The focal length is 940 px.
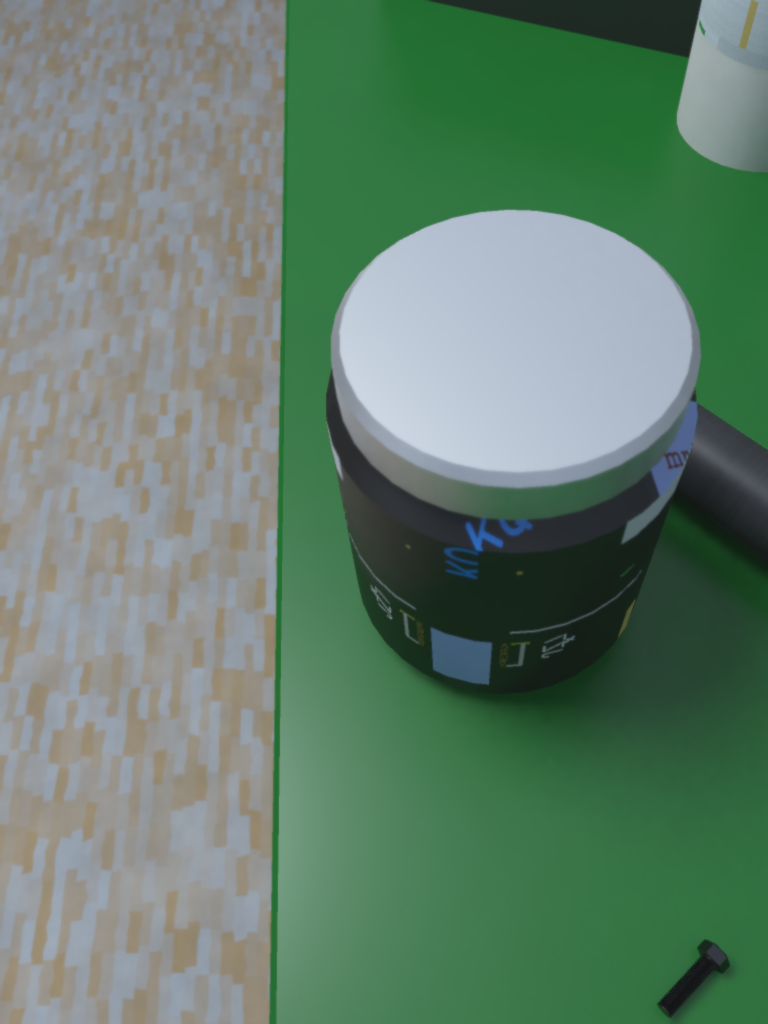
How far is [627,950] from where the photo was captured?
0.21m

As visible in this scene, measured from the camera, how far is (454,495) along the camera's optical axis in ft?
0.57

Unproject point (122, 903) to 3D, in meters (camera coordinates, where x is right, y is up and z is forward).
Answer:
(-0.279, -0.418, 1.002)

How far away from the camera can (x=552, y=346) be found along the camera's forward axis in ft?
0.59

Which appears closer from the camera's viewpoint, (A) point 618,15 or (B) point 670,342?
(B) point 670,342

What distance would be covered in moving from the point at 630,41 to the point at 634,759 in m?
0.31

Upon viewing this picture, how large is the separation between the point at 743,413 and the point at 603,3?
0.20 meters

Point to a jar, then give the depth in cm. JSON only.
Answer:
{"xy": [509, 441], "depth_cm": 17.0}

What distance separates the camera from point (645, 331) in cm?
18.1

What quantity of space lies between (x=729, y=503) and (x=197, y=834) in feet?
2.99

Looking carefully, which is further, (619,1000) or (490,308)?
(619,1000)

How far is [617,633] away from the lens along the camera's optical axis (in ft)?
0.80

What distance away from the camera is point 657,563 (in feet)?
0.87

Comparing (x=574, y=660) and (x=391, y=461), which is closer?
(x=391, y=461)

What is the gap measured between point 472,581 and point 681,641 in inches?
3.53

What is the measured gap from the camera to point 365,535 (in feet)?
0.68

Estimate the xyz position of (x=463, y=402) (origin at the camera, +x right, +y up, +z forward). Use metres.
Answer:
(0.015, 0.020, 0.175)

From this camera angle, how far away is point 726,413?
0.29 metres
